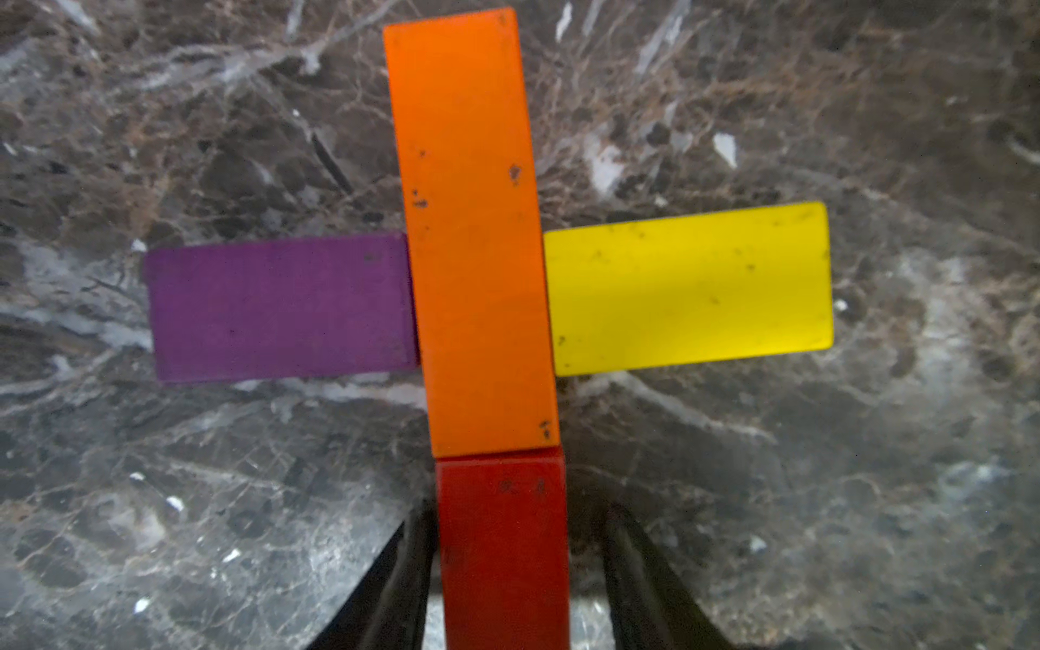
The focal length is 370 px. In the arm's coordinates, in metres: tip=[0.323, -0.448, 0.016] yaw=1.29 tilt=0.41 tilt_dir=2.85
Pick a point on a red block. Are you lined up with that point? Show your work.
Red block: at (504, 551)
Spot straight below the gripper: (511, 521)
Error right in the image ≈ -0.002 m
Error up in the image ≈ 0.002 m
Image right, in the arm's axes = (cos(yaw), sin(yaw)) = (cos(1.29), sin(1.29)) = (0.277, 0.961)
Image up, in the arm's axes = (-sin(yaw), cos(yaw)) = (-0.961, 0.277)
Move = error right × image right + error up × image up = -0.002 × (0.277, 0.961) + 0.002 × (-0.961, 0.277) = (-0.002, -0.001) m
New position = tip + move = (0.323, -0.448) + (-0.002, -0.001) = (0.321, -0.449) m
Distance to move = √((-0.002)² + (-0.001)²) = 0.002 m
Lined up (within 0.02 m)? 0.002 < 0.02, so yes
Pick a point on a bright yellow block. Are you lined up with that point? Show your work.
Bright yellow block: at (689, 287)
Spot straight below the gripper: (511, 521)
Error right in the image ≈ 0.038 m
Error up in the image ≈ 0.057 m
Image right, in the arm's axes = (cos(yaw), sin(yaw)) = (cos(1.29), sin(1.29)) = (0.277, 0.961)
Image up, in the arm's axes = (-sin(yaw), cos(yaw)) = (-0.961, 0.277)
Move = error right × image right + error up × image up = 0.038 × (0.277, 0.961) + 0.057 × (-0.961, 0.277) = (-0.044, 0.052) m
New position = tip + move = (0.323, -0.448) + (-0.044, 0.052) = (0.279, -0.396) m
Distance to move = √((-0.044)² + 0.052²) = 0.068 m
Lined up (within 0.02 m)? 0.068 ≥ 0.02, so no
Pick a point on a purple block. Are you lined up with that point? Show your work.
Purple block: at (282, 306)
Spot straight below the gripper: (511, 521)
Error right in the image ≈ -0.051 m
Error up in the image ≈ 0.053 m
Image right, in the arm's axes = (cos(yaw), sin(yaw)) = (cos(1.29), sin(1.29)) = (0.277, 0.961)
Image up, in the arm's axes = (-sin(yaw), cos(yaw)) = (-0.961, 0.277)
Move = error right × image right + error up × image up = -0.051 × (0.277, 0.961) + 0.053 × (-0.961, 0.277) = (-0.065, -0.034) m
New position = tip + move = (0.323, -0.448) + (-0.065, -0.034) = (0.258, -0.482) m
Distance to move = √((-0.065)² + (-0.034)²) = 0.073 m
Lined up (within 0.02 m)? 0.073 ≥ 0.02, so no
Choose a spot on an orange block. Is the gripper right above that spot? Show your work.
Orange block: at (473, 225)
Spot straight below the gripper: (511, 521)
Error right in the image ≈ -0.009 m
Error up in the image ≈ 0.069 m
Image right, in the arm's axes = (cos(yaw), sin(yaw)) = (cos(1.29), sin(1.29)) = (0.277, 0.961)
Image up, in the arm's axes = (-sin(yaw), cos(yaw)) = (-0.961, 0.277)
Move = error right × image right + error up × image up = -0.009 × (0.277, 0.961) + 0.069 × (-0.961, 0.277) = (-0.069, 0.010) m
New position = tip + move = (0.323, -0.448) + (-0.069, 0.010) = (0.254, -0.438) m
Distance to move = √((-0.069)² + 0.010²) = 0.070 m
Lined up (within 0.02 m)? 0.070 ≥ 0.02, so no
